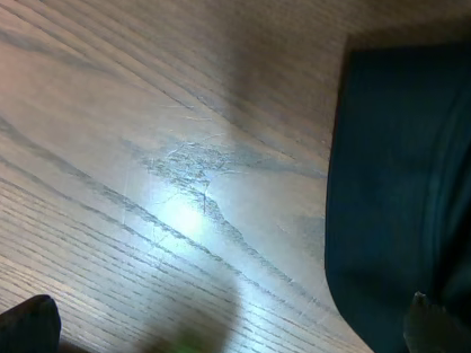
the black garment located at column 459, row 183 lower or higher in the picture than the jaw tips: Higher.
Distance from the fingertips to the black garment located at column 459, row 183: 189 mm.
